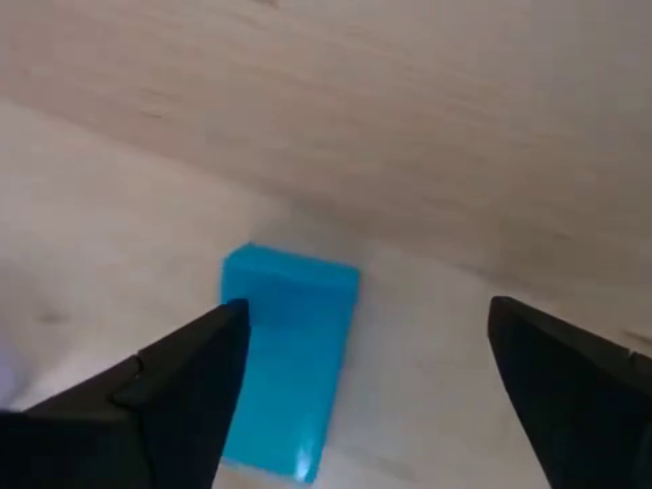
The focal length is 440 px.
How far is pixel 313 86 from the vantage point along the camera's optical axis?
11.3cm

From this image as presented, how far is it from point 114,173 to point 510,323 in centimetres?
11.4

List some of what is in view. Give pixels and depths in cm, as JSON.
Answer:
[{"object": "flat teal rectangular block", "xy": [288, 360], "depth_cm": 11.5}]

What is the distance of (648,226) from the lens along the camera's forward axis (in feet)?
0.346

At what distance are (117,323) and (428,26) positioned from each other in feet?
0.413

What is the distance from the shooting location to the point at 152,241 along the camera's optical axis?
133 mm

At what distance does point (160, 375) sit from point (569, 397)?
0.224 feet

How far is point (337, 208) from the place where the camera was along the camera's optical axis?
119 mm

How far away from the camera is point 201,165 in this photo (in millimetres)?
124

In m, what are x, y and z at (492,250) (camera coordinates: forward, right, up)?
(0.114, 0.043, -0.002)

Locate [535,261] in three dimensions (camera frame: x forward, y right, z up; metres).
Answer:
(0.113, 0.054, -0.004)

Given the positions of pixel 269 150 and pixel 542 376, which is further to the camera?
pixel 269 150

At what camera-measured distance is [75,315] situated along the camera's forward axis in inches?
5.72

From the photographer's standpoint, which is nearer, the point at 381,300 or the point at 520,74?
the point at 520,74

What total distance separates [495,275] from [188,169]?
89mm

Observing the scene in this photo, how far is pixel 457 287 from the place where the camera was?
0.118 metres

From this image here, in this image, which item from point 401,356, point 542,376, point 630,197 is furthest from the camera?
point 401,356

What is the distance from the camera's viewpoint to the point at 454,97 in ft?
0.350
